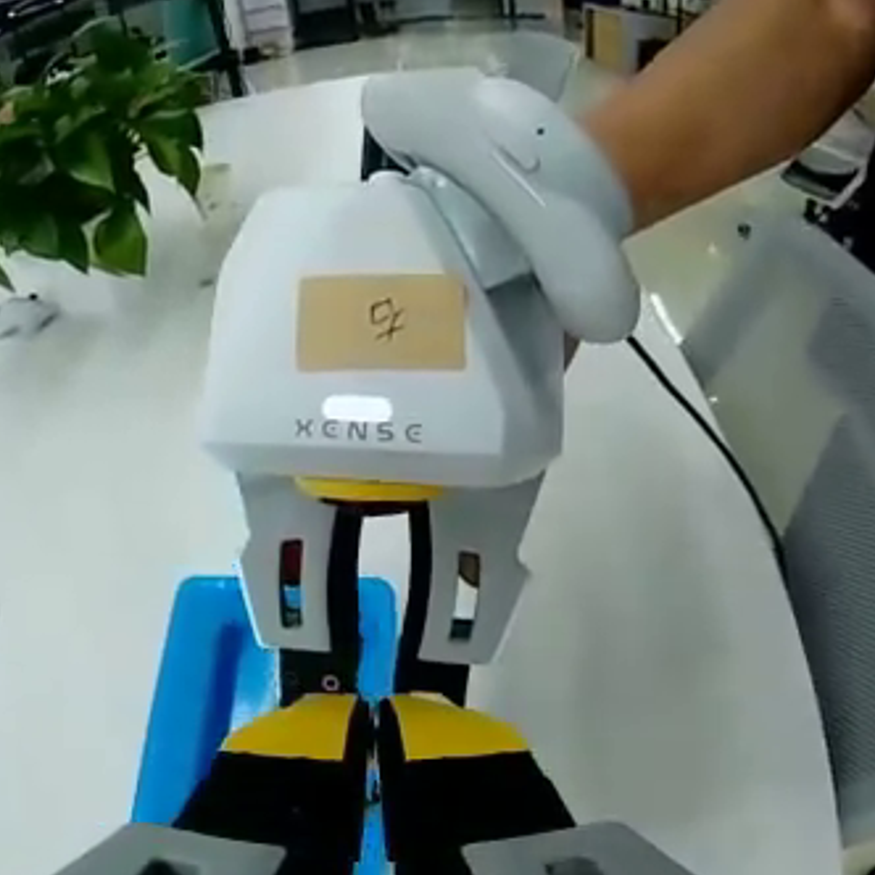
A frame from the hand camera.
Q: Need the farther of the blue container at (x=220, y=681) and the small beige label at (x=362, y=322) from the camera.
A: The farther one is the blue container.
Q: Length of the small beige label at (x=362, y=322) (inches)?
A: 1.0 inches end to end.
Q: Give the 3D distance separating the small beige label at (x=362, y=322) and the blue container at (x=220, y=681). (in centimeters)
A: About 28.6 centimeters, straight-line.
